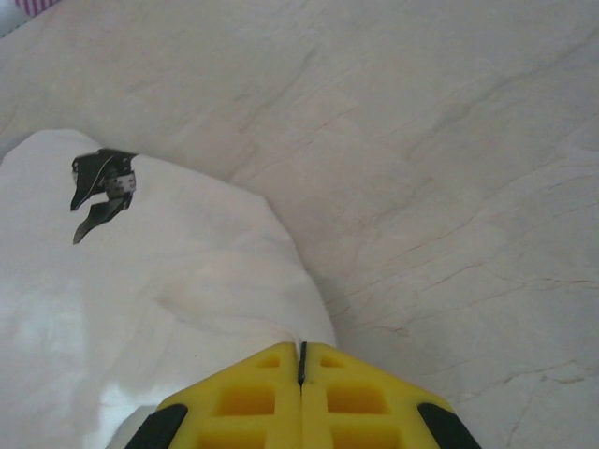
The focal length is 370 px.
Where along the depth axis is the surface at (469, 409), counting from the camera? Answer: 20.8 centimeters
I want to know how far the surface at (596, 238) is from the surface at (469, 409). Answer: 12.3 centimeters
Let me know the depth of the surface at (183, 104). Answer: 33.6 centimeters
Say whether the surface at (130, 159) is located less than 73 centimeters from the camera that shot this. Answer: yes
